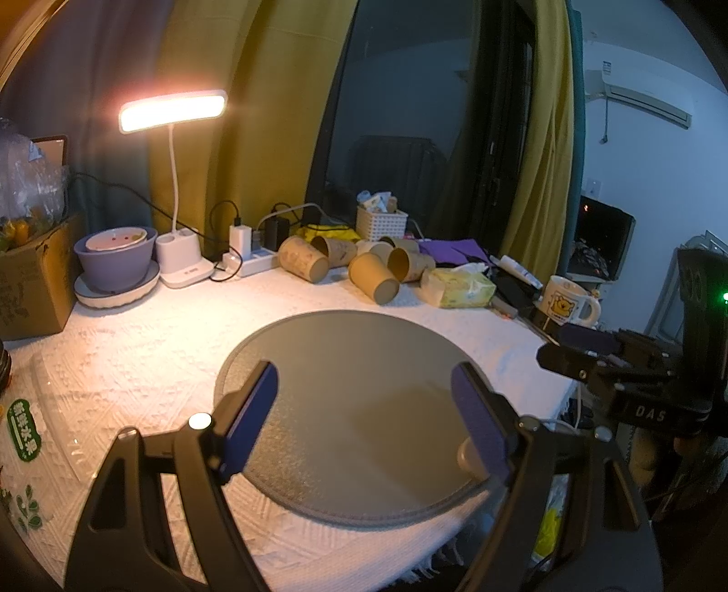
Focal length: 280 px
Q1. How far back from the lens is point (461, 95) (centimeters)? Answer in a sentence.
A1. The distance from the camera to point (461, 95) is 90.4 centimeters.

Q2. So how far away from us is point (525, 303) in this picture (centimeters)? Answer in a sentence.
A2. From the viewpoint of this photo, point (525, 303) is 51.7 centimeters away.

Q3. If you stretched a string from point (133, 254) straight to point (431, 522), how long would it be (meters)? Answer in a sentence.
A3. The direct distance between point (133, 254) and point (431, 522) works out to 0.486 meters.

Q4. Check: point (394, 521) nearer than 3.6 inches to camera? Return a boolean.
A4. False

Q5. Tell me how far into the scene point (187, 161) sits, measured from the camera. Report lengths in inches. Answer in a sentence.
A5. The z-distance from the camera to point (187, 161) is 14.7 inches.

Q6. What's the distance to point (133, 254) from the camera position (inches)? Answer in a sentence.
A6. Seen from the camera, point (133, 254) lies at a depth of 12.3 inches.

